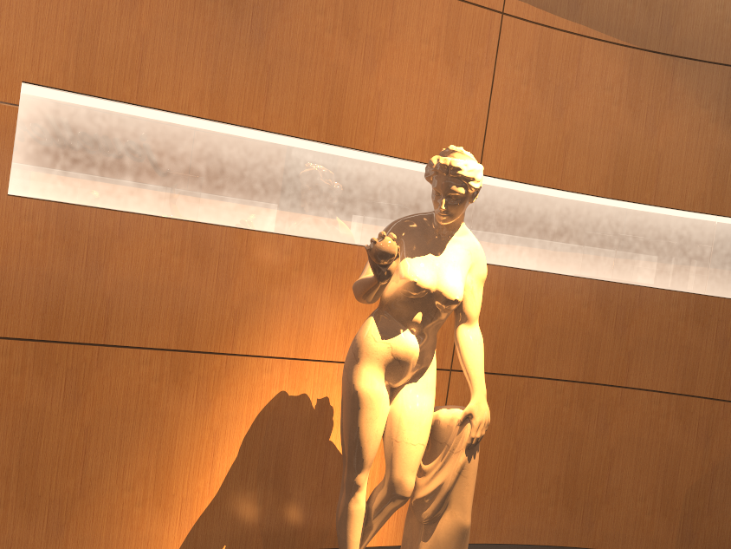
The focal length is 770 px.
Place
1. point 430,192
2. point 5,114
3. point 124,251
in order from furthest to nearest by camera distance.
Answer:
point 430,192 → point 124,251 → point 5,114

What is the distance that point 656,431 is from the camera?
389 centimetres

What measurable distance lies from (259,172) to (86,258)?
29.7 inches

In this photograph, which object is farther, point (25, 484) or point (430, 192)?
point (430, 192)

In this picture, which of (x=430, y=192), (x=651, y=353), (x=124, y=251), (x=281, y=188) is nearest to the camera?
(x=124, y=251)

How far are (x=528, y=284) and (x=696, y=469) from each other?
4.32ft

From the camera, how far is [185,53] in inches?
116

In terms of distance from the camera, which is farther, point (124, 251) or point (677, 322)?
point (677, 322)

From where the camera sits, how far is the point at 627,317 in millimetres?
3843

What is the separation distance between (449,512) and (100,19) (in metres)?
2.21

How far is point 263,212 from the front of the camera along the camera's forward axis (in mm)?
3146

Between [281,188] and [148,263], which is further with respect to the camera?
[281,188]

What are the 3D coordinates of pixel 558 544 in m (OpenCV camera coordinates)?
(0.96, 1.35, 3.84)

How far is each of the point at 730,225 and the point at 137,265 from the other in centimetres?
288

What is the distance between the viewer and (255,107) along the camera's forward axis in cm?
309

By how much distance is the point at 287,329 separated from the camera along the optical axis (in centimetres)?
323

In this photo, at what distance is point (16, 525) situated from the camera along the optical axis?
2848 mm

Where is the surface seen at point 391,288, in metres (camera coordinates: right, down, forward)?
(0.09, 0.05, 2.76)

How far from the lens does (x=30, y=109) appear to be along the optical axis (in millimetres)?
2749

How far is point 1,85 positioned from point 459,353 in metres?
1.89

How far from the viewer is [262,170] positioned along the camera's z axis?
3.13 metres

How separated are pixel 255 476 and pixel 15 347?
1.09 m

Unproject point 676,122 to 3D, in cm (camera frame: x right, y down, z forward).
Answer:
(155, -75, 383)
